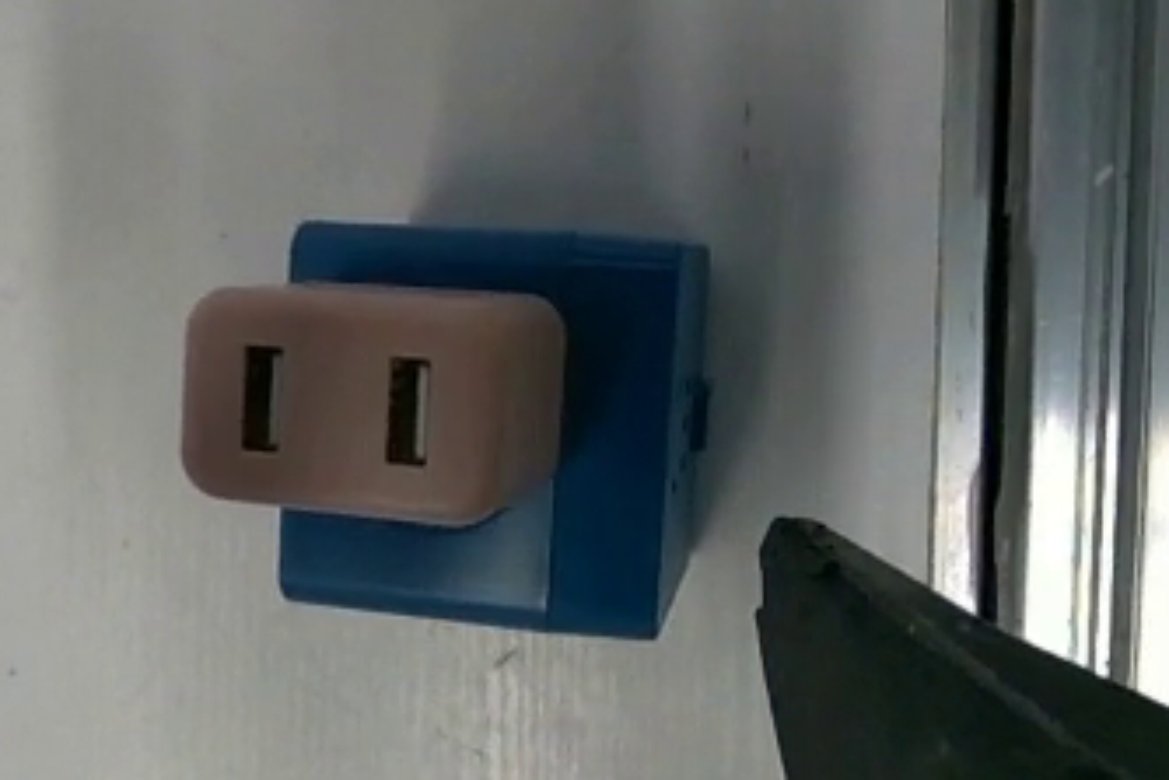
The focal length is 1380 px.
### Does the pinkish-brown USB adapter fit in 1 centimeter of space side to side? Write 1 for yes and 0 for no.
0

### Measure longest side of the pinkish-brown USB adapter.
Along its longest axis, the pinkish-brown USB adapter measures 4.7 centimeters.

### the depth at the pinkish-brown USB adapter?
Relative to the camera, the pinkish-brown USB adapter sits at a depth of 15.8 centimeters.

